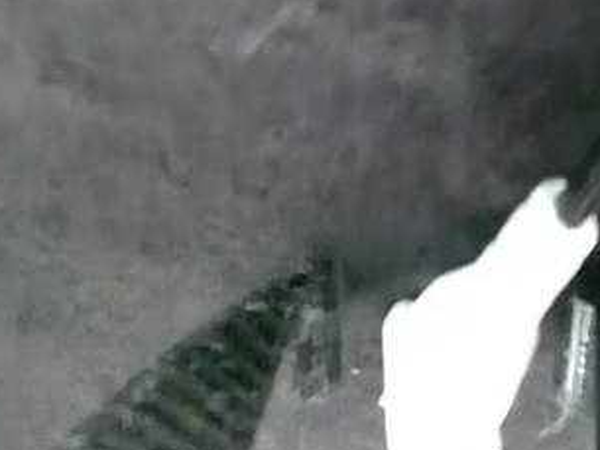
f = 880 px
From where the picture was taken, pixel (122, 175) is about 0.107 m away.
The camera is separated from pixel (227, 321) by 0.116 m.
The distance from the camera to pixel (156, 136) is 0.100 m.
